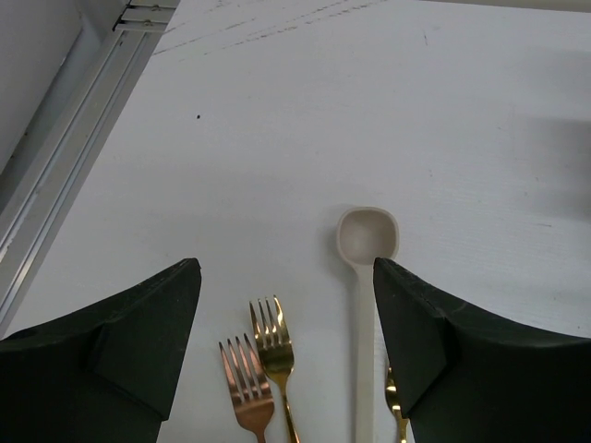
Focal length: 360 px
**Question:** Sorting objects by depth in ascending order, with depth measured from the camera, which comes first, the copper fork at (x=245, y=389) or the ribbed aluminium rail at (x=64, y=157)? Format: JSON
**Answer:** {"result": "the copper fork"}

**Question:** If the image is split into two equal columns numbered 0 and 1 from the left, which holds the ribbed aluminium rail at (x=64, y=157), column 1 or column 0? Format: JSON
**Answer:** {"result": "column 0"}

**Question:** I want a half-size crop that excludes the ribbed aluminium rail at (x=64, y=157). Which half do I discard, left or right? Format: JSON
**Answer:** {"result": "left"}

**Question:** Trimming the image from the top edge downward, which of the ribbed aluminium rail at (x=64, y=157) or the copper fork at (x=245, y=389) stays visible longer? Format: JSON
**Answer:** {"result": "the copper fork"}

